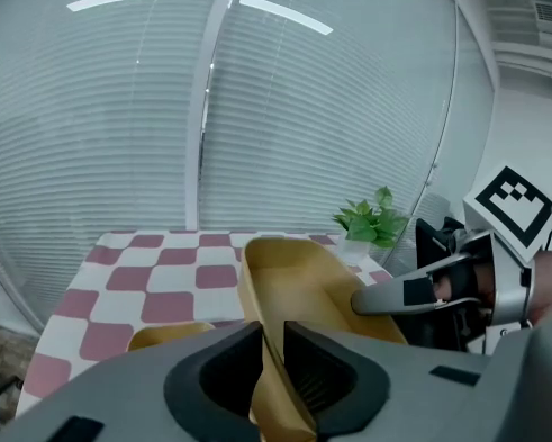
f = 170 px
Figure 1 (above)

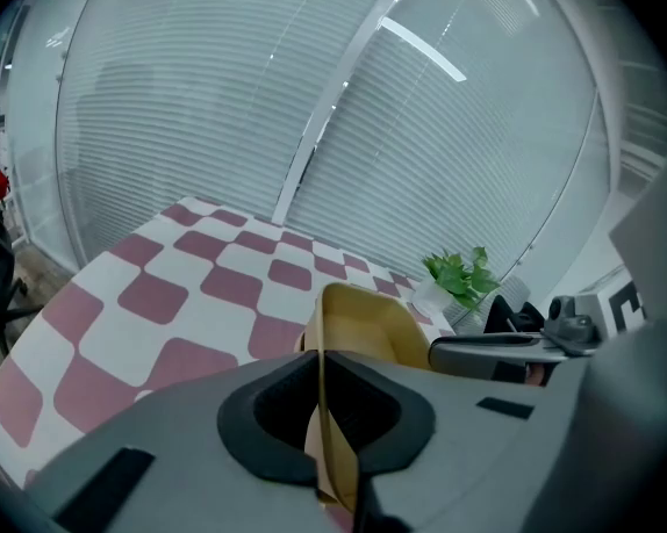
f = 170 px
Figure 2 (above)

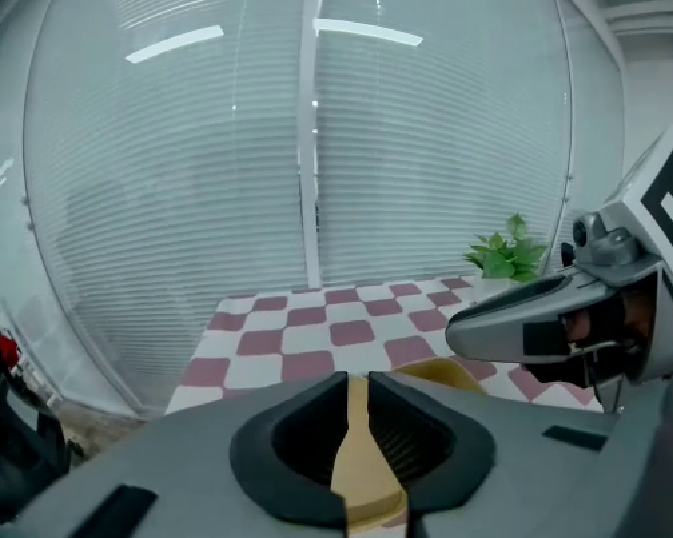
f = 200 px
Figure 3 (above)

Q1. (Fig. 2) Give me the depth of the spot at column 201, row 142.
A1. about 32 cm

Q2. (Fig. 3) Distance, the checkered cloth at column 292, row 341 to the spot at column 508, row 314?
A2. about 34 cm

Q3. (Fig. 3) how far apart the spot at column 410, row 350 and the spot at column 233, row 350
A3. about 32 cm

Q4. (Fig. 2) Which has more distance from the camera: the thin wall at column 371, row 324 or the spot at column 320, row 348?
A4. the thin wall at column 371, row 324

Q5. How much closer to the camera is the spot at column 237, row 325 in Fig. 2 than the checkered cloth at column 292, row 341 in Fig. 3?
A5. 17 cm

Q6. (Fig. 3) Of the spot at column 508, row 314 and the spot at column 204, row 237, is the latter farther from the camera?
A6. yes

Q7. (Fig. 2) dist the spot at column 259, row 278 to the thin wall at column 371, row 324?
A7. about 19 cm

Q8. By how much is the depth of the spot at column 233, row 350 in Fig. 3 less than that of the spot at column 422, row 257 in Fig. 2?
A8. 27 cm

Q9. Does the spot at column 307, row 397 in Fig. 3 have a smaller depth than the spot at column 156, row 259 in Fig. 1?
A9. yes

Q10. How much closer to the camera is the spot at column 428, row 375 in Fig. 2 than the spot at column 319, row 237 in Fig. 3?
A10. 45 cm

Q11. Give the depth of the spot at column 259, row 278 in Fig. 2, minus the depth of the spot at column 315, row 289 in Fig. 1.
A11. 10 cm

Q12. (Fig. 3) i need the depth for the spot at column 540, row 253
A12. about 28 cm

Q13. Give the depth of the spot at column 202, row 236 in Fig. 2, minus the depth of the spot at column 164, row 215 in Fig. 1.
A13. -15 cm

